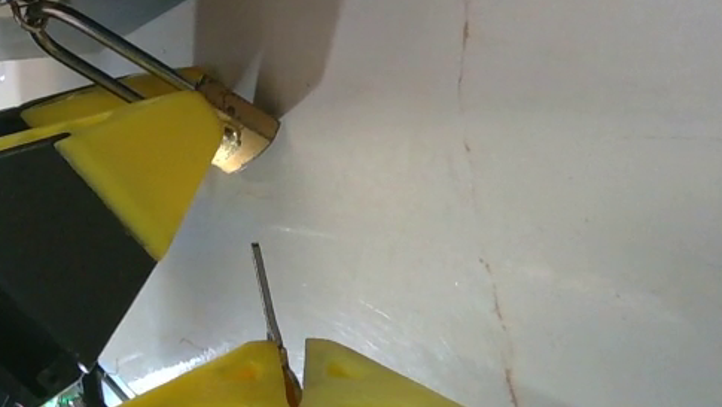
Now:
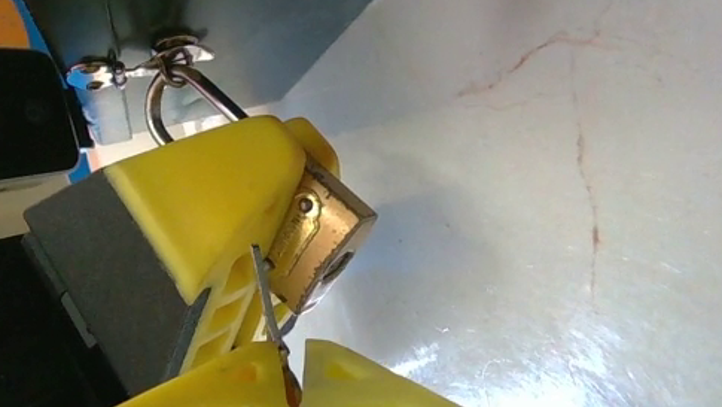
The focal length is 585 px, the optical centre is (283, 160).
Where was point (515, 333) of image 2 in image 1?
[376, 169]
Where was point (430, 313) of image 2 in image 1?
[280, 193]
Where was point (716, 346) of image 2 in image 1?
[572, 88]
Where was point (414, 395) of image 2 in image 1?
on the gripper
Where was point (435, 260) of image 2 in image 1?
[290, 130]
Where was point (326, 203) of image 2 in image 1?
moved
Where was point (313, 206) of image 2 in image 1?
moved
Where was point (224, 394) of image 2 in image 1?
on the gripper
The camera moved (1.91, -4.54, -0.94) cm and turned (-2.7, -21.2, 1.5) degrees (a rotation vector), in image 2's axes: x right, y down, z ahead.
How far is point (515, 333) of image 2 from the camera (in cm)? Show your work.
Same point in image 1: (376, 169)
Lens distortion: small
Without the rotation = (376, 169) rotated by (2.7, 21.2, -1.5) degrees = (624, 134)
Disparity in y = 134 − 333 = -199 px
Pixels from centre = 134 − 160 = -26 px
Depth = (focal length × move down − pixels from centre × move ahead) / disparity = (585 × (-4.54) − (-26) × (-0.94)) / (-199) = (-2655.9 − 24.44) / (-199) = -2680.34 / (-199) = 13.5 cm
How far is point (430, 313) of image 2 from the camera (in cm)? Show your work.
Same point in image 1: (280, 193)
Lens distortion: small
Without the rotation = (280, 193) rotated by (2.7, 21.2, -1.5) degrees = (507, 163)
Disparity in y = 163 − 313 = -150 px
Pixels from centre = 163 − 160 = 3 px
Depth = (focal length × move down − pixels from centre × move ahead) / disparity = (585 × (-4.54) − 3 × (-0.94)) / (-150) = (-2655.9 − (-2.82)) / (-150) = -2653.08 / (-150) = 17.7 cm
